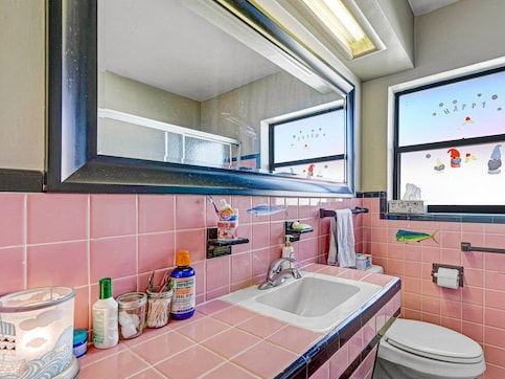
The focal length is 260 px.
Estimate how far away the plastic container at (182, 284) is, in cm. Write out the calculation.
Edges: (182, 250), (182, 320)
Real span ≈ 21.0 cm
Span in the image = 320 - 250 = 70 px
Depth = focal length · real span / span in the image = 260 · 21.0 / 70 = 78.0 cm
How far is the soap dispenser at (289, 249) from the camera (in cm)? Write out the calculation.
Edges: (286, 234), (289, 267)
Real span ≈ 15.4 cm
Span in the image = √((289 - 286)² + (267 - 234)²) = 33 px
Depth = focal length · real span / span in the image = 260 · 15.4 / 33 = 121.3 cm
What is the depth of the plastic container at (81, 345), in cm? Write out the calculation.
Edges: (80, 328), (80, 357)
Real span ≈ 6.5 cm
Span in the image = 357 - 328 = 29 px
Depth = focal length · real span / span in the image = 260 · 6.5 / 29 = 58.3 cm
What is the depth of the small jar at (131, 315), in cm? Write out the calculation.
Edges: (131, 292), (135, 337)
Real span ≈ 11.8 cm
Span in the image = √((135 - 131)² + (337 - 292)²) = 45 px
Depth = focal length · real span / span in the image = 260 · 11.8 / 45 = 68.2 cm
